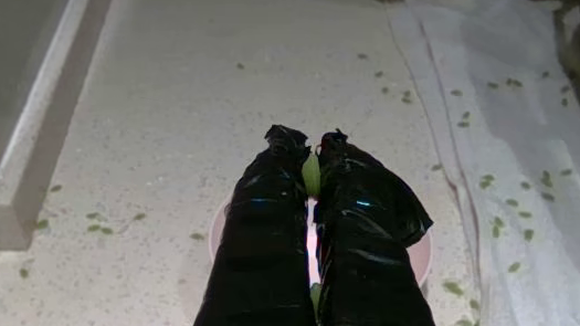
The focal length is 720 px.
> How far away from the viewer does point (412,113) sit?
~56.1 cm
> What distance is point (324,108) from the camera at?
~56.6 cm
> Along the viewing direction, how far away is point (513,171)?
~49.9 cm
